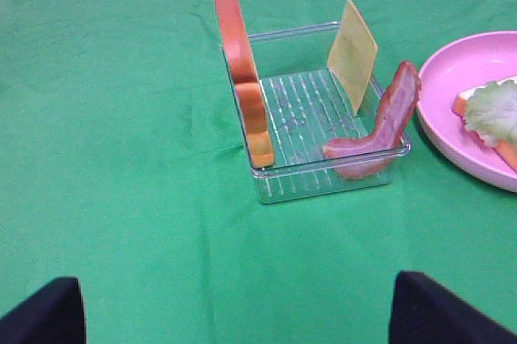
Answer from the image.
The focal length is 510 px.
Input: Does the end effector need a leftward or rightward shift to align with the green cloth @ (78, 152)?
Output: left
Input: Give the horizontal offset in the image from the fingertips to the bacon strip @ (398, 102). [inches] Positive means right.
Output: 5.5
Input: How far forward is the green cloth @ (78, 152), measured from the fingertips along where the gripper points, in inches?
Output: 15.0
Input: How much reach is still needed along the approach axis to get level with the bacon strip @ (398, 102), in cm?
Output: 31.7
